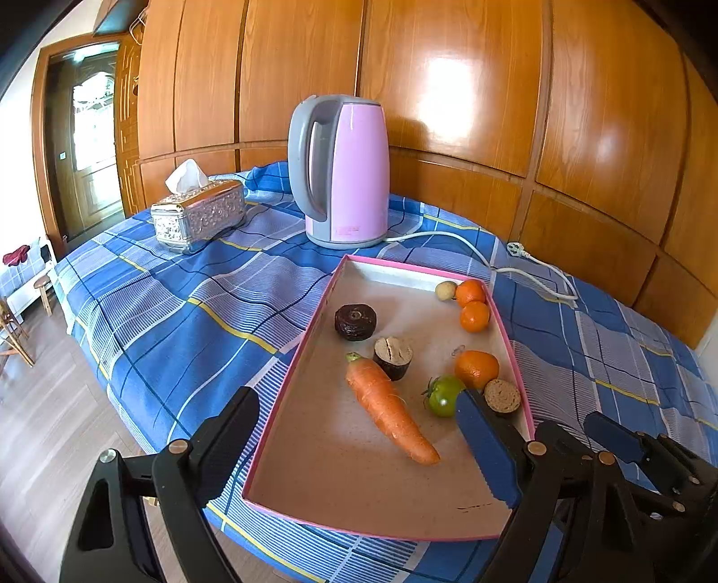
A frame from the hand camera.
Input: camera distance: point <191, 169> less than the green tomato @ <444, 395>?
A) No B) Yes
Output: A) No
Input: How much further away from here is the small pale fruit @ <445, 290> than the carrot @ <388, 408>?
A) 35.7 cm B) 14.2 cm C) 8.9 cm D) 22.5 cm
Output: B) 14.2 cm
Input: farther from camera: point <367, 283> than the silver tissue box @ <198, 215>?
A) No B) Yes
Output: A) No
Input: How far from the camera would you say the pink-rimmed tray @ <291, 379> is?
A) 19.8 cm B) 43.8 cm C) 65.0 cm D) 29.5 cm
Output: A) 19.8 cm
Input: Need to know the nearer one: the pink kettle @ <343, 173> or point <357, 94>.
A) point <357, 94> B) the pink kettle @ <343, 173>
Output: B) the pink kettle @ <343, 173>
